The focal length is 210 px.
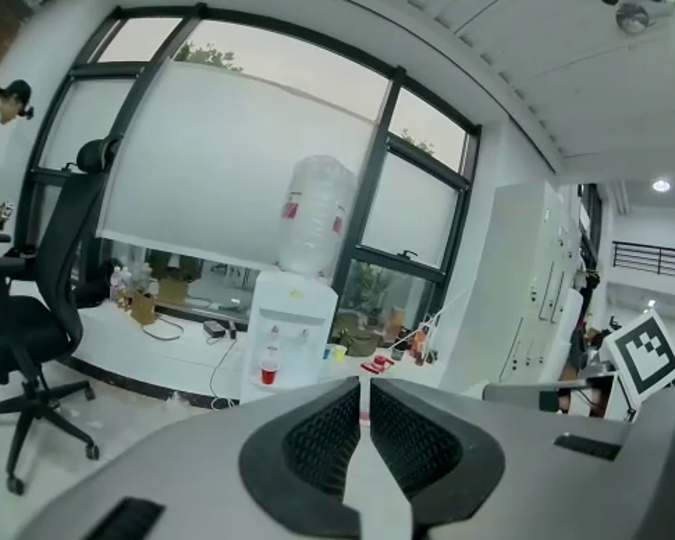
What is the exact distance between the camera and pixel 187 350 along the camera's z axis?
924mm

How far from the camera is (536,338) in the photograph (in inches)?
42.48

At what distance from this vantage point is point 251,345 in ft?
2.39

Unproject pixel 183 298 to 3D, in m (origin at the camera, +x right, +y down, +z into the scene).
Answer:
(-1.045, 0.179, 1.268)

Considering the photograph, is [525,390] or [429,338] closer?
[525,390]

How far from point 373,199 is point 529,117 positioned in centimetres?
193.1

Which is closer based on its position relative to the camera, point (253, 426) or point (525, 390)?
point (253, 426)

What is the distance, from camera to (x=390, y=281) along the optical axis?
1629mm

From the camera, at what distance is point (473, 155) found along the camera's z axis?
1.59 meters

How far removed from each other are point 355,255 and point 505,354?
1186 mm

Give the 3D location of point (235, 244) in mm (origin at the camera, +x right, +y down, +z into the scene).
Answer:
(-634, -163, 1265)

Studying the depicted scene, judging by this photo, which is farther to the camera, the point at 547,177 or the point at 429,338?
the point at 547,177

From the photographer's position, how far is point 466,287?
1.44 meters

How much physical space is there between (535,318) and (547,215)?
0.71 metres

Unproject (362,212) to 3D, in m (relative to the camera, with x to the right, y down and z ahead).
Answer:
(0.163, -0.389, 1.380)

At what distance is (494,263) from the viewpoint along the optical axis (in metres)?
1.25

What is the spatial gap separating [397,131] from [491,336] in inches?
65.75

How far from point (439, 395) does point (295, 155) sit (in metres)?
1.49

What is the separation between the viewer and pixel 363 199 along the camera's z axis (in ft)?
4.50

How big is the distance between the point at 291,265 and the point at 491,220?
4.941 feet

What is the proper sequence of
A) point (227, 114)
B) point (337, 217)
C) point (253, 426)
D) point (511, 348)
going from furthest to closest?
point (227, 114), point (511, 348), point (337, 217), point (253, 426)

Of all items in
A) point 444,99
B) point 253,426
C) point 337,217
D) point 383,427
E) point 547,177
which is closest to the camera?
point 253,426

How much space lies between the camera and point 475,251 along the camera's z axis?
1447 mm
